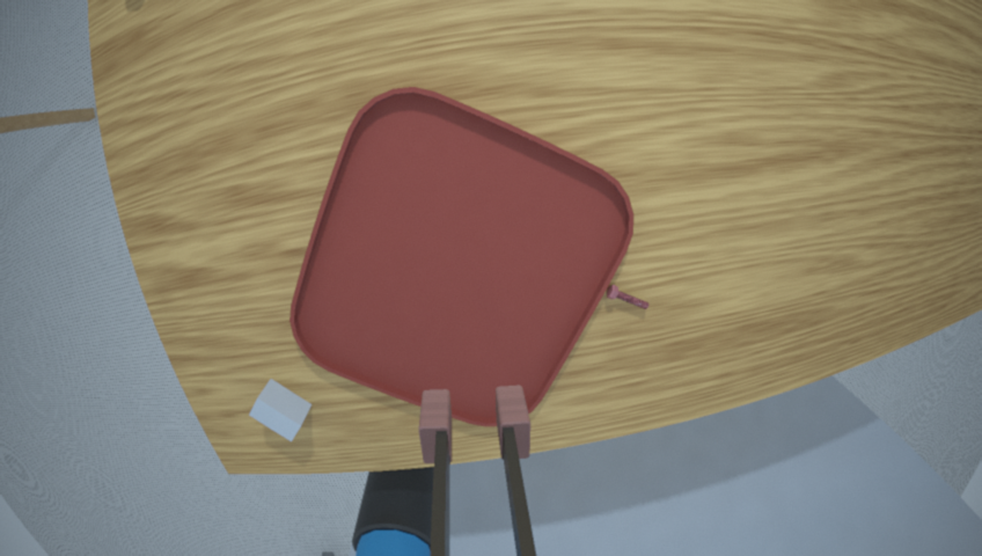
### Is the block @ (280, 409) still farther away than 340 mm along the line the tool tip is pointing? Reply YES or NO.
NO

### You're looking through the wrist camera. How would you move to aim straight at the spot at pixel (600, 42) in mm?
90 to the right and 150 up

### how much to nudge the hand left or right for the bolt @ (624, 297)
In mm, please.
115 to the right

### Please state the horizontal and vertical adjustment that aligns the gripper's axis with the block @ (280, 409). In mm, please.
151 to the left and 114 down

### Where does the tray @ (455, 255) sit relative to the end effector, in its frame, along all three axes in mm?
7 to the left, 3 up and 167 forward

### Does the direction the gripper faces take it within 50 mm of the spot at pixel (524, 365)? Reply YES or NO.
NO

